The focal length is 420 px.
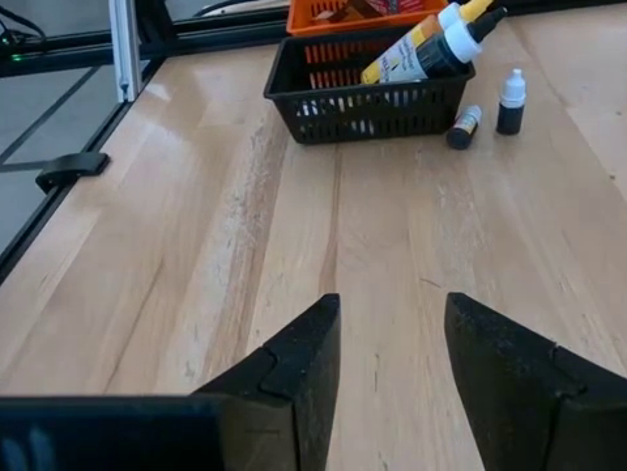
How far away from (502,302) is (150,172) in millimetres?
305

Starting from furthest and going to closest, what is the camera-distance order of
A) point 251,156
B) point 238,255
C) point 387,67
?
1. point 251,156
2. point 387,67
3. point 238,255

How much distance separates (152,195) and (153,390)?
0.582 feet

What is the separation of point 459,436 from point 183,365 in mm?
147

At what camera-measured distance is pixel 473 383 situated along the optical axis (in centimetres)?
8.4

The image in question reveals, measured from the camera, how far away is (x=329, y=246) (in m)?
0.280

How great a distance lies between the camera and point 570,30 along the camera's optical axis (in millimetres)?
440

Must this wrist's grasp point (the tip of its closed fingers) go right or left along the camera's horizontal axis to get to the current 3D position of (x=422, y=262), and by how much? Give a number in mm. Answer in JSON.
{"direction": "right", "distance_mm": 47}

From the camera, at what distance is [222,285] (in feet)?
0.896

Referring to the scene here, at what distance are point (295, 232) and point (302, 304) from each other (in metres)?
0.061

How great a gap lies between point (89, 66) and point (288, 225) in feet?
1.511

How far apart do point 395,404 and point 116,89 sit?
0.476 m

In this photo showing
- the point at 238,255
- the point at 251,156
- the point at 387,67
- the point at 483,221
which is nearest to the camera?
the point at 483,221

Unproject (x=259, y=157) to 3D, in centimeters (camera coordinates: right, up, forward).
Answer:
(-4.5, 6.6, 36.9)

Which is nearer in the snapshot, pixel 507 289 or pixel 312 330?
pixel 312 330

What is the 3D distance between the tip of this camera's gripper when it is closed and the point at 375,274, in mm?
150

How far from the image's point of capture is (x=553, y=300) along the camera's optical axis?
0.219 meters

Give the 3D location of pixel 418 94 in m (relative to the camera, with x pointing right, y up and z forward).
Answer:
(0.079, 0.105, 0.311)

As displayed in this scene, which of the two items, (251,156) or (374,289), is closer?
(374,289)

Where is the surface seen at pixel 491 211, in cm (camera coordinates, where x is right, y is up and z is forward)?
(11.9, 1.6, 27.4)

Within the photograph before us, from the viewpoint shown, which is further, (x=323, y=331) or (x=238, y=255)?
(x=238, y=255)

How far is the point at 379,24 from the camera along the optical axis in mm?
383

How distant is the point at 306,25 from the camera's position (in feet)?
1.459

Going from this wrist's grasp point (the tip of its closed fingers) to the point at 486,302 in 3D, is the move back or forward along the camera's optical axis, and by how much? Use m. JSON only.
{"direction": "forward", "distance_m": 0.119}

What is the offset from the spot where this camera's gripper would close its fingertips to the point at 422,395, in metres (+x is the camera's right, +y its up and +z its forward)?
(0.032, -0.057, 0.091)

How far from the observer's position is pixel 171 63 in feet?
1.836

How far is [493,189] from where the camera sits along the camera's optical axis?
0.289 metres
